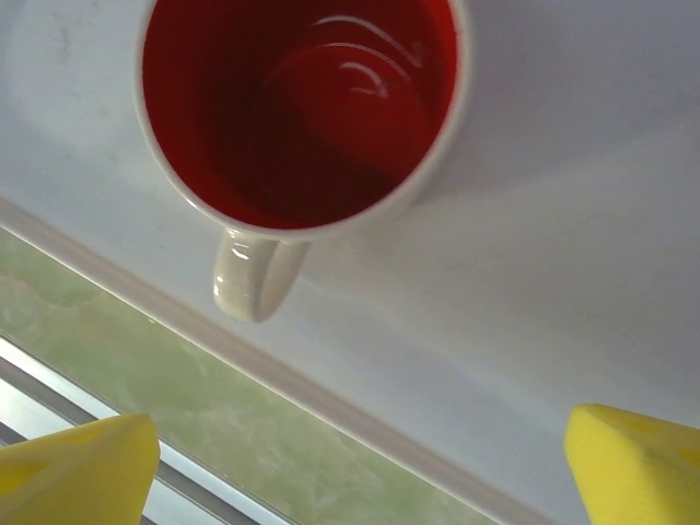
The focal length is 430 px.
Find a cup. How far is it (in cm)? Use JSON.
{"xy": [300, 119], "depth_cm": 18.0}
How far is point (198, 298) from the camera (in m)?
0.19
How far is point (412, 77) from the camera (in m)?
0.17
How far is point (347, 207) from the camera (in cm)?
17.9
